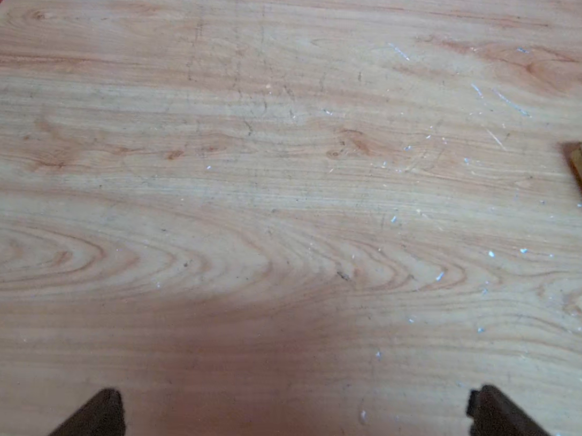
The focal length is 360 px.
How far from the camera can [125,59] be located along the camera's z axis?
26.2 cm

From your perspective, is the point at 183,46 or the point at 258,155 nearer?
the point at 258,155

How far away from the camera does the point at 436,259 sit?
192 millimetres

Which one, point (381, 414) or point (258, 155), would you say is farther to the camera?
point (258, 155)

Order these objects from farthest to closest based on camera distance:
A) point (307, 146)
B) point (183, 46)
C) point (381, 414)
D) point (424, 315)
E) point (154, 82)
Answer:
point (183, 46), point (154, 82), point (307, 146), point (424, 315), point (381, 414)

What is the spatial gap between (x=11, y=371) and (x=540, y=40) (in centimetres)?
40.6

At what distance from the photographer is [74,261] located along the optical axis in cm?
18.6

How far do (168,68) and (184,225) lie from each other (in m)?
0.126

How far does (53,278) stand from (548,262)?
25.7cm

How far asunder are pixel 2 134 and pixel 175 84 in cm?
11.0

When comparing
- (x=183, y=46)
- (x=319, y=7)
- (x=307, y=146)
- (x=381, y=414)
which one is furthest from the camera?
(x=319, y=7)

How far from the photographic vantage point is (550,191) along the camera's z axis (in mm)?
217

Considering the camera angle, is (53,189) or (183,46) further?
(183,46)

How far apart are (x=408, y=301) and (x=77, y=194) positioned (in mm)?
189

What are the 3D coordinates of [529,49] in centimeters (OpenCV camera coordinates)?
(19.3, -12.8, 28.3)

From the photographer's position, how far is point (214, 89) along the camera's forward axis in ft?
0.820

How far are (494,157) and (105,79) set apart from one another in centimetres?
26.9

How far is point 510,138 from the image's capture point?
0.236m

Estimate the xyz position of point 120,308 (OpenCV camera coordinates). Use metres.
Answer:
(-0.082, 0.040, 0.175)

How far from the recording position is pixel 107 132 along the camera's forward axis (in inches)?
8.98

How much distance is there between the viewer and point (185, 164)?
0.217 m

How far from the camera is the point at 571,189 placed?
21.8 cm

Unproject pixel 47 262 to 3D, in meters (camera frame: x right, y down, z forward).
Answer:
(-0.123, 0.021, 0.185)
